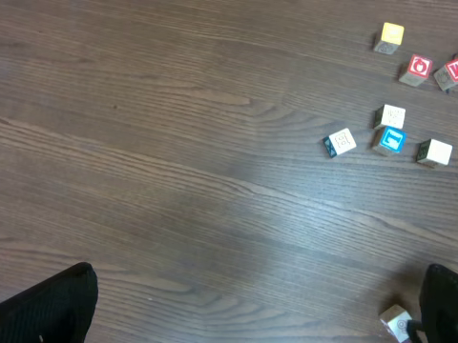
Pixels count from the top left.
How far is the small pale block at pixel (x=339, y=142) from the end effector fingertips? Answer: 36.1 centimetres
Along the approach direction, how far is the whitish block at pixel (x=434, y=151) past the fingertips? Answer: 32.8 centimetres
Tell me whether the whitish block at pixel (x=434, y=151) sits left of the fingers. Yes or no? Answer: No
